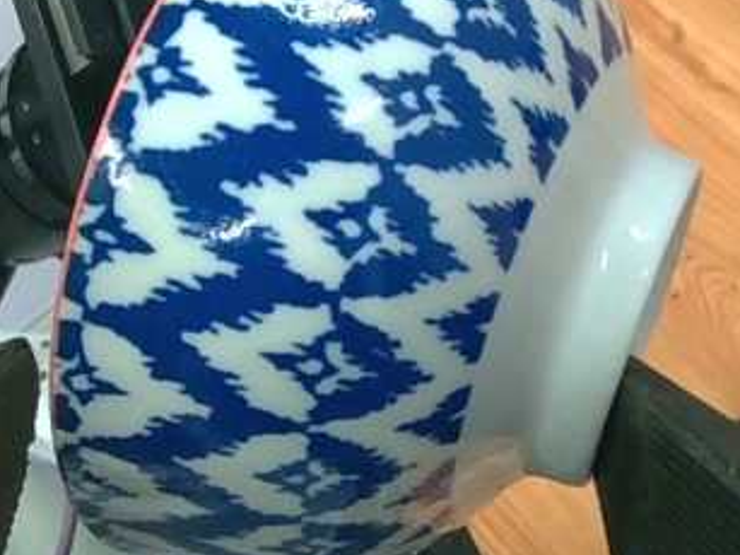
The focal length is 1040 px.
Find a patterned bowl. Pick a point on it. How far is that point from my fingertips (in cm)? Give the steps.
Where the fingertips would meet: pixel (308, 367), depth ≈ 14.9 cm
Patterned bowl: pixel (384, 211), depth ≈ 10.8 cm
Ahead = object depth - fingertip depth = 10.8 - 14.9 = -4.1 cm
Right of the fingertips ≈ 1.0 cm
Down from the fingertips ≈ -2.1 cm
Total distance = sqrt(ahead^2 + right^2 + down^2) = sqrt((-4.1)^2 + 1.0^2 + (-2.1)^2) = 4.7 cm
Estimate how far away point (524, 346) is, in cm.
12.0
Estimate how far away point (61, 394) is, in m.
0.113
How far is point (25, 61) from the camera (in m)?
0.272
